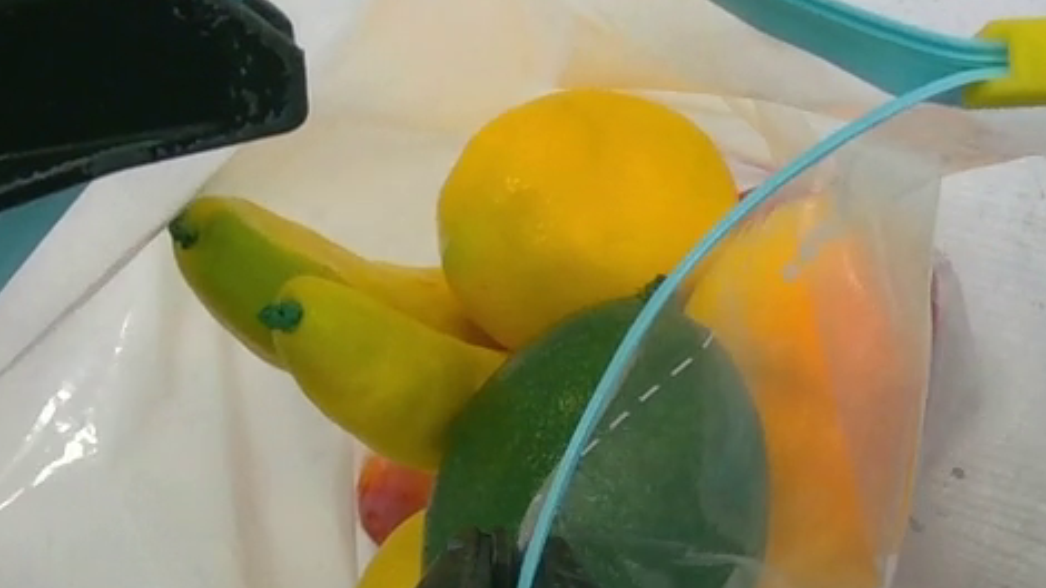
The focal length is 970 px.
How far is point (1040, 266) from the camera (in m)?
0.328
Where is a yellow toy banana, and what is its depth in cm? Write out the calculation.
Position in the image: (386, 373)
Endpoints: (259, 322), (456, 411)
Apparent size = √((456 − 259)² + (411 − 322)²) = 216 px
Actual size ≈ 3.9 cm
Depth = focal length × actual size / apparent size = 970 × 3.9 / 216 = 17.5 cm
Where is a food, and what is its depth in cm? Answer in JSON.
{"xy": [662, 517], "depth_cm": 16.2}
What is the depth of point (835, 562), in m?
0.198
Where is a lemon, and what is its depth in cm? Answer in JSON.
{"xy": [590, 190], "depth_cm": 20.8}
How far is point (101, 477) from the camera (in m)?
0.451
